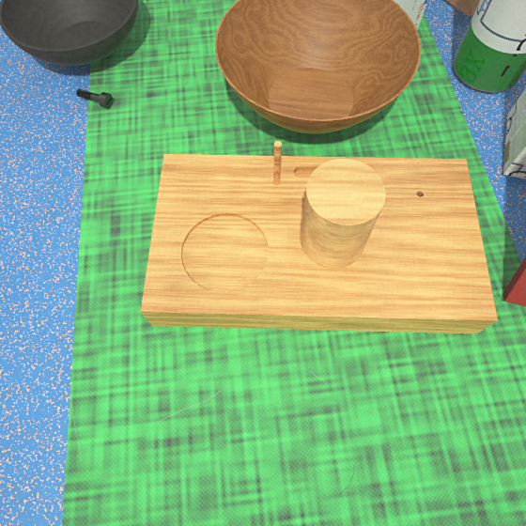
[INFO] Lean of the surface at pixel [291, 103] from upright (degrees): 90 deg
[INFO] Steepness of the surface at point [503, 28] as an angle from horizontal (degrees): 90 deg
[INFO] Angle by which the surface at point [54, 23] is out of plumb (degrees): 52 deg
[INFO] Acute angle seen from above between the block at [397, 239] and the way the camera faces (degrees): 87 deg
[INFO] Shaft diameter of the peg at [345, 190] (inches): 1.5in
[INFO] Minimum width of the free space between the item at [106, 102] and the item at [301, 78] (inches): 3.7in
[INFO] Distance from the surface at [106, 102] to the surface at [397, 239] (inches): 9.4in
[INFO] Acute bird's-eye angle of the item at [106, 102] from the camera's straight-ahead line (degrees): 68 deg
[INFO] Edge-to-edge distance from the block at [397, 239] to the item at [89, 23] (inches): 4.3in
